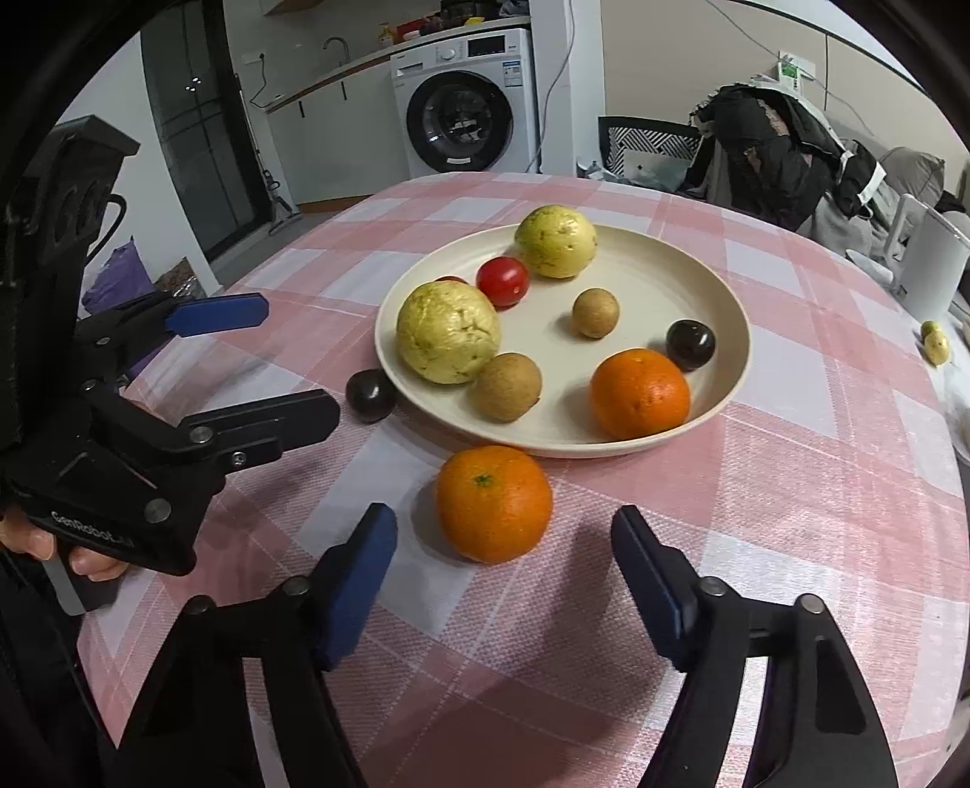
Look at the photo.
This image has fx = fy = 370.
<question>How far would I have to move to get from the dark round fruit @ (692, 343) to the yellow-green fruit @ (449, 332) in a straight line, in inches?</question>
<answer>4.3 inches.</answer>
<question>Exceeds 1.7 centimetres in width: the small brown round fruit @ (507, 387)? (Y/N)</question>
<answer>Y.</answer>
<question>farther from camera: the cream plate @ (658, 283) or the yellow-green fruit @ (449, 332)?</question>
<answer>The cream plate.</answer>
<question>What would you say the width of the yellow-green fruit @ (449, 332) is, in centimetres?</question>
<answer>4.4 centimetres.</answer>
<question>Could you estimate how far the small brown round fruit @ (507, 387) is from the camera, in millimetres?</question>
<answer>142 millimetres.</answer>
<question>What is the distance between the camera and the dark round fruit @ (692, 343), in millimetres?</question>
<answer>154 millimetres.</answer>
